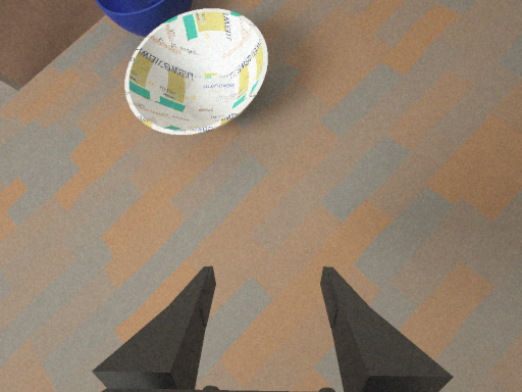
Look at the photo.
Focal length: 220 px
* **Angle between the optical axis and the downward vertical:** 16 degrees
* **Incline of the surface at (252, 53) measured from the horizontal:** 51 degrees
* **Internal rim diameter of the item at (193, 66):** 5.9 inches
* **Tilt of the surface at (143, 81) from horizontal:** 53 degrees
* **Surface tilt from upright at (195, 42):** 42 degrees
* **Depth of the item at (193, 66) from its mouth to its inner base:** 1.8 inches
